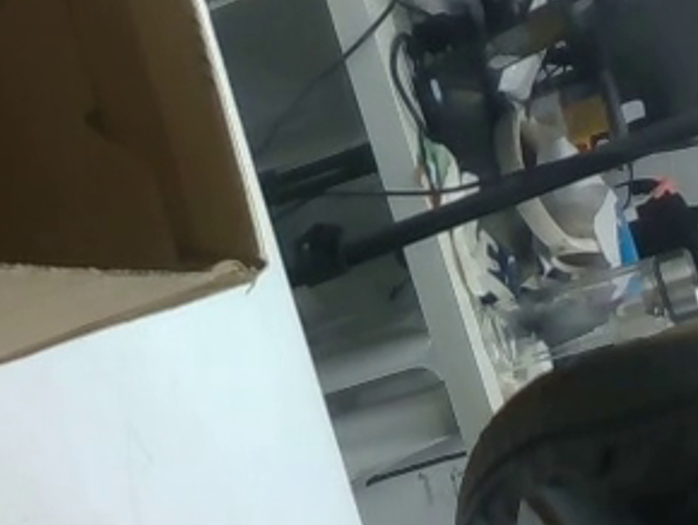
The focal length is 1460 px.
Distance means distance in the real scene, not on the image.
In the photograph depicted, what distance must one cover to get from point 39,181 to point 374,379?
170.5 cm

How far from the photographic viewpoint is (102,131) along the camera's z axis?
1.218 ft

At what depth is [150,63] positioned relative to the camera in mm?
367

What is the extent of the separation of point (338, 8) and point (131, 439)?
785 mm

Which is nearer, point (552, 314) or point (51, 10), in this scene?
point (51, 10)

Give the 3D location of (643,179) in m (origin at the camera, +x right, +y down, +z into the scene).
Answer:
(0.441, -0.125, 2.287)

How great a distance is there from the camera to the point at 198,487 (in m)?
0.60

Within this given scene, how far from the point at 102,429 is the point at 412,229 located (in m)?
0.49

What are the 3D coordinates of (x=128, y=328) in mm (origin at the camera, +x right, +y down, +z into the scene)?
(-88, 27, 581)

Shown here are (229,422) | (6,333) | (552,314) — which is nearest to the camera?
(6,333)

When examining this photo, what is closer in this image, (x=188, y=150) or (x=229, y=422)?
(x=188, y=150)

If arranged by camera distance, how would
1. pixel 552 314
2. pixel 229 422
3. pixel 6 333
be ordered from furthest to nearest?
1. pixel 552 314
2. pixel 229 422
3. pixel 6 333

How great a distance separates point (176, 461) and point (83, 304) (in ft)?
0.91

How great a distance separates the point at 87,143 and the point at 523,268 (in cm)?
107.5

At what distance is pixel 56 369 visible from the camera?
0.51 meters

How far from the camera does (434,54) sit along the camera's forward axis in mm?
1415

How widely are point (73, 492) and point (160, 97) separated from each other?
186 millimetres

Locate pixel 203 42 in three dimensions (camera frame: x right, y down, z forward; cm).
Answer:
(-3.6, -5.5, 36.5)

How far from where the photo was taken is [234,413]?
661 millimetres

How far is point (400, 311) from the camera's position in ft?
6.78

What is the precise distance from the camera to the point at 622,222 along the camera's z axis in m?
1.75

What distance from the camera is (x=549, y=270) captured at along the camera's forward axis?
4.763 feet

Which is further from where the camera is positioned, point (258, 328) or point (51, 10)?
point (258, 328)
